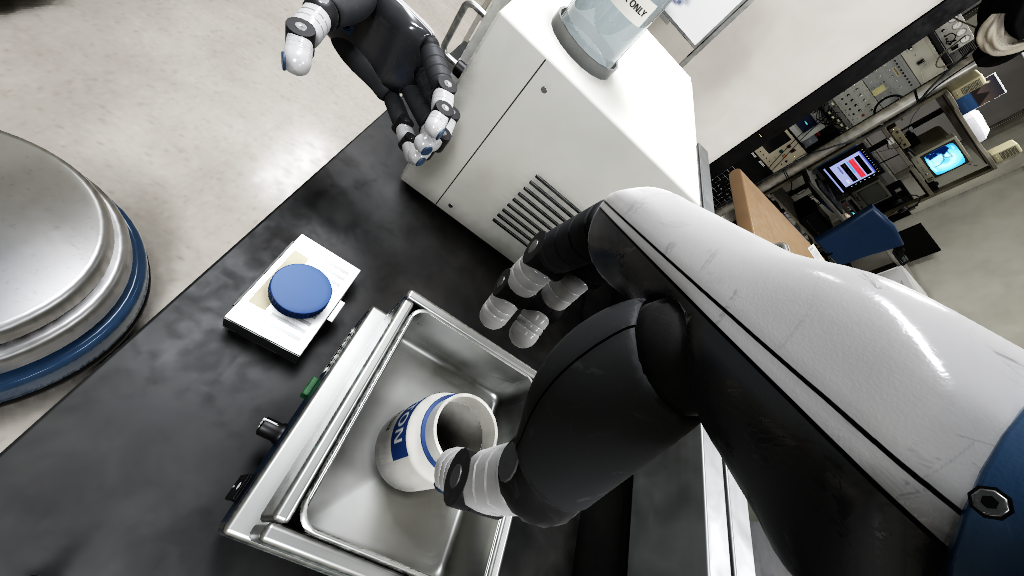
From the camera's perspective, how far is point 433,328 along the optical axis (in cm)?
38.9

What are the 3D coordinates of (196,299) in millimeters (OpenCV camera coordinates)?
(-325, 12, 407)

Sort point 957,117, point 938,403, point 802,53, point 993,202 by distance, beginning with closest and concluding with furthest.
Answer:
point 938,403, point 802,53, point 957,117, point 993,202

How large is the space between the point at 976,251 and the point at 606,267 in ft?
22.615

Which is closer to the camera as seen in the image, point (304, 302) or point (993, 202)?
point (304, 302)

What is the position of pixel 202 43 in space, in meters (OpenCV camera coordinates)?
(-1.218, -0.962, 1.554)

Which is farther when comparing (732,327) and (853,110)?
(853,110)

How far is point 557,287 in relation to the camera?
0.251 meters

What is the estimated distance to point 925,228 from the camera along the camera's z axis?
5.124 m

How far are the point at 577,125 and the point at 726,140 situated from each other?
2.840 m

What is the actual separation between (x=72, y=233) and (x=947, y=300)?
6929mm

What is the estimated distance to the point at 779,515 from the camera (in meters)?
0.072

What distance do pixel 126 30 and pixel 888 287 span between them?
2.161 metres

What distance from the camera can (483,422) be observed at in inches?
12.82

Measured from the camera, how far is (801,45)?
7.730 feet

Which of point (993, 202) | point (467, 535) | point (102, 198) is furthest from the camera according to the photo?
point (993, 202)

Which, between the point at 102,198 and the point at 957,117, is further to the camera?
the point at 957,117

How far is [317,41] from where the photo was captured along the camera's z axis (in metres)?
0.365

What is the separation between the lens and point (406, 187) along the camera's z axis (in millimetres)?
639

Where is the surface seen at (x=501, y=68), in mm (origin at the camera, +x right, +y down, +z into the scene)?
(-12, -258, 465)

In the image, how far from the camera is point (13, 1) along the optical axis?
123.6 cm

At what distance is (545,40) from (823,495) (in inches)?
19.99

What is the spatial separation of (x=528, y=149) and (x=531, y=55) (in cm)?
11.4
